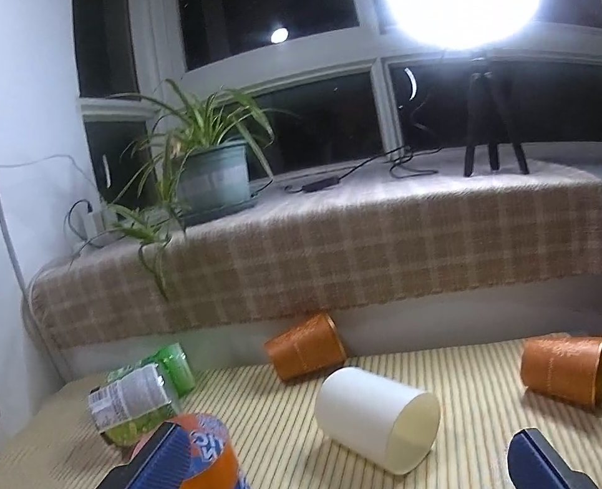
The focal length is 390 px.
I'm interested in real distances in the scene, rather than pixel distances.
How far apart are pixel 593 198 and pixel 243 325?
1.633 ft

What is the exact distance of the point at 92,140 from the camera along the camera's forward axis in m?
0.89

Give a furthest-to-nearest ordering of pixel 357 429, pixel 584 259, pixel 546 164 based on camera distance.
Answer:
pixel 546 164
pixel 584 259
pixel 357 429

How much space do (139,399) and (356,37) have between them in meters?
1.12

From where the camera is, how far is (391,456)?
253 mm

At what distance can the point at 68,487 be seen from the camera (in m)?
0.32

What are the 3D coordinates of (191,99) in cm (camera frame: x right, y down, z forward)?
(-19.5, -26.0, 62.8)

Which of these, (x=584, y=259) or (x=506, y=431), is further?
(x=584, y=259)

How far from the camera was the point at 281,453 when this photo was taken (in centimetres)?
33.3

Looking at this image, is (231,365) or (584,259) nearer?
(584,259)

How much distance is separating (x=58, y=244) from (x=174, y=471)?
77.8 cm

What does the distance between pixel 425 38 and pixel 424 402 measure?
3.655 feet

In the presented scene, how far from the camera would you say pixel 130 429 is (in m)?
0.36

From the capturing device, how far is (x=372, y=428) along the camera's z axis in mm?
264

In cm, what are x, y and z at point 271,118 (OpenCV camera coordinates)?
(-10.3, -42.1, 122.8)

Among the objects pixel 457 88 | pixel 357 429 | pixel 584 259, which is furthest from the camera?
pixel 457 88

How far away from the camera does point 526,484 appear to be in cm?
7.5

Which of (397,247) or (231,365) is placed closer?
(397,247)

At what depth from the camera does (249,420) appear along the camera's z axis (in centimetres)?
39.3

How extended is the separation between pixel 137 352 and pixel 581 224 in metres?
0.68

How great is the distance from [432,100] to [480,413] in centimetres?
103.4

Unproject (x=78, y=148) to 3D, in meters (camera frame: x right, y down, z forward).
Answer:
(-0.534, -0.252, 0.798)

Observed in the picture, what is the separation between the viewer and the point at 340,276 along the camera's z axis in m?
0.47
